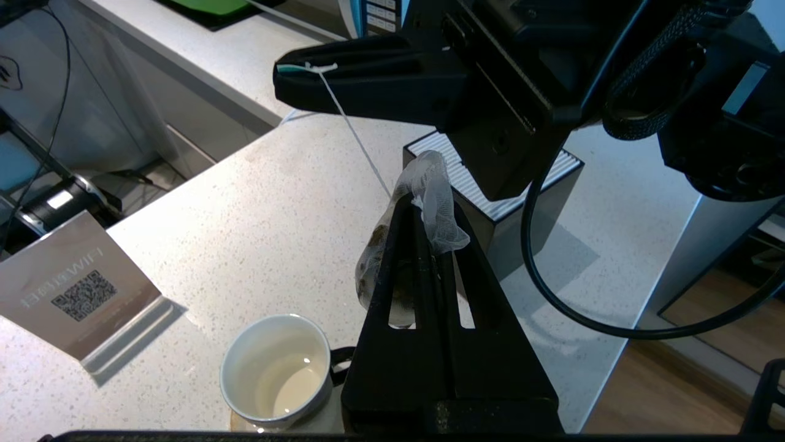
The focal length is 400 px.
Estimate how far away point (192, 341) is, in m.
0.44
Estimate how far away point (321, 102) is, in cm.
14.7
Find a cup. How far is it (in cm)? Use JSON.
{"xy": [276, 368], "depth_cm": 36.4}
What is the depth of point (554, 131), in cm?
13.2
